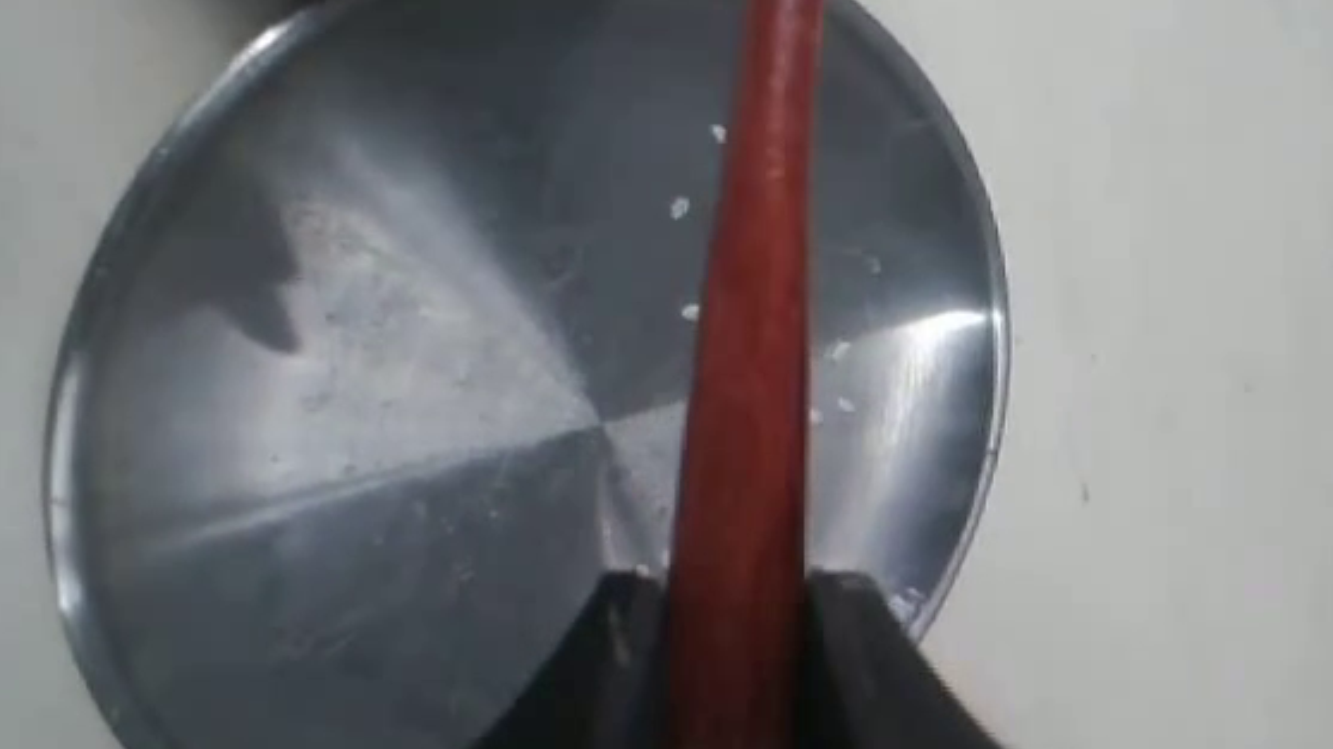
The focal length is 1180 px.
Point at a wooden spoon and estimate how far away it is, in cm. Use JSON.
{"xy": [738, 542], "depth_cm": 10.8}
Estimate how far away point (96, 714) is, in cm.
20.9
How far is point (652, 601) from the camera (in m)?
0.107
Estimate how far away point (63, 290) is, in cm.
19.1
